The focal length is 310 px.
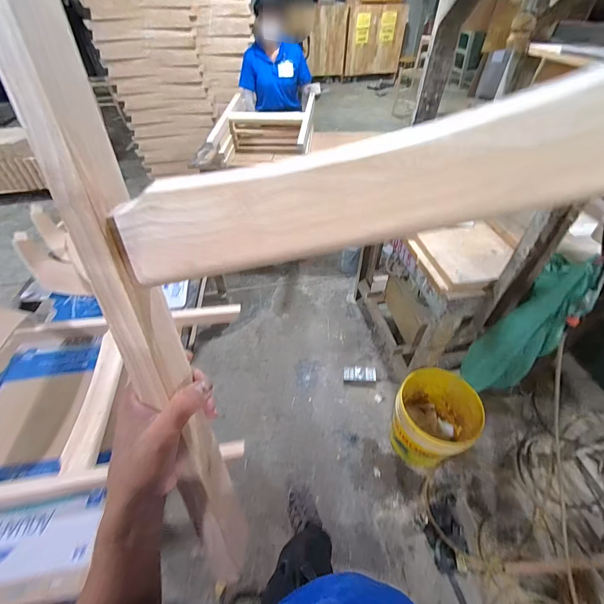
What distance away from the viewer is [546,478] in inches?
53.70

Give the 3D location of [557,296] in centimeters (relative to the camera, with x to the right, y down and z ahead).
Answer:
(77.4, -1.6, 92.8)

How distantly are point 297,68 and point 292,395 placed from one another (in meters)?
2.18

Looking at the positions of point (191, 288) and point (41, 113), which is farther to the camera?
point (191, 288)

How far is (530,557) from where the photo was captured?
3.898 feet

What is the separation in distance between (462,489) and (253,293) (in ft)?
5.24

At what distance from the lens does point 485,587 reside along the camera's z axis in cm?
112.8

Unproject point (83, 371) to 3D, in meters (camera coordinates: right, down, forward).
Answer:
(-0.667, 0.211, 0.940)

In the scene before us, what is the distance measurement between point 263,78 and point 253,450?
2.33 m

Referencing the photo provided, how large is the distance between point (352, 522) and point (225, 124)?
2.11m

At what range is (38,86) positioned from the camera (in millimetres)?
223

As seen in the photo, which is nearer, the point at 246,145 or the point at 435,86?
the point at 435,86

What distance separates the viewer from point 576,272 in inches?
33.80

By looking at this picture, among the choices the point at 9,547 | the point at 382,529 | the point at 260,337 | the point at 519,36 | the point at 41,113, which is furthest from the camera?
the point at 260,337

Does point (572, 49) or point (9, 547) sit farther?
point (572, 49)

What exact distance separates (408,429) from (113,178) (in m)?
1.39

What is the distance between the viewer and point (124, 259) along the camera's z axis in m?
0.27

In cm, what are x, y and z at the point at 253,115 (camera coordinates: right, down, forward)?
(-29.9, -115.9, 189.4)

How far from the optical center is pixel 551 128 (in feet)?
0.66

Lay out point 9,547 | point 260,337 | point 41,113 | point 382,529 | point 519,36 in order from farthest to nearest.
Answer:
point 260,337 > point 382,529 > point 519,36 > point 9,547 > point 41,113

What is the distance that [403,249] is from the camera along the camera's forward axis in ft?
4.25

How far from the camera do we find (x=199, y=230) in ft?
0.83

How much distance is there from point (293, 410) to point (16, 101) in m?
1.56
